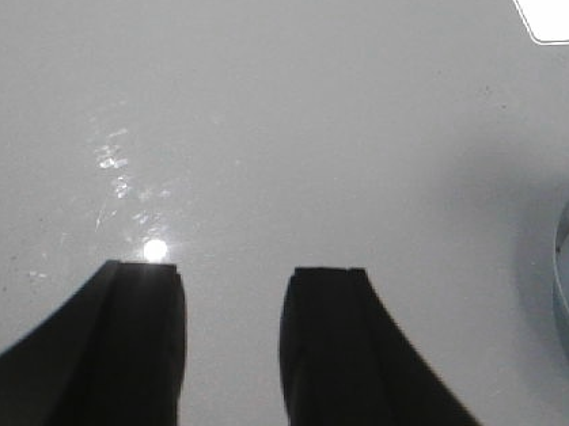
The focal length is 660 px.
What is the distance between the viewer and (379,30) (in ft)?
1.736

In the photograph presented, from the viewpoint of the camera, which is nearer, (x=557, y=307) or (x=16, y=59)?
(x=557, y=307)

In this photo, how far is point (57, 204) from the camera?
42.2 centimetres

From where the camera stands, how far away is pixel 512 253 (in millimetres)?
427

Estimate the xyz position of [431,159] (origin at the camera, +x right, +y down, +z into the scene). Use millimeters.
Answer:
(100, -37, 462)

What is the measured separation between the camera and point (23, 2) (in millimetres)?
524

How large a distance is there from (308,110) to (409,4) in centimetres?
14.7

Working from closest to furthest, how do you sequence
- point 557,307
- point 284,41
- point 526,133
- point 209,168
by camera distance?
point 557,307
point 209,168
point 526,133
point 284,41

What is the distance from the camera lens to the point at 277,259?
412mm

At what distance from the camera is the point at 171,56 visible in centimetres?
50.1

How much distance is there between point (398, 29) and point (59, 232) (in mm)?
306

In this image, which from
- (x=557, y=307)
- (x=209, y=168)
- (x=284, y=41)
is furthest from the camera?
(x=284, y=41)

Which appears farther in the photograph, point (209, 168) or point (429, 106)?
point (429, 106)

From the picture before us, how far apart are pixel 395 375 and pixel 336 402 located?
0.41 inches

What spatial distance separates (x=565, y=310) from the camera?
0.393 m

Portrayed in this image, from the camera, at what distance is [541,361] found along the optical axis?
39.1 cm

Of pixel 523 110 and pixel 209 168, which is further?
pixel 523 110

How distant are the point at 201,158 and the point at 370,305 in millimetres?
354

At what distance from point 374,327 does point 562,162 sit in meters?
0.410

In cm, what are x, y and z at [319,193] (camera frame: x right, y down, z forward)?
(2.3, -1.3, 44.1)

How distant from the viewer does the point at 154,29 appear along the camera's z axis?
0.515 m

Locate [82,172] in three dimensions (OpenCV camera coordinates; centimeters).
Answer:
(-13.5, -2.6, 43.6)

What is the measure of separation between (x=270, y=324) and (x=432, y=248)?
0.373 ft
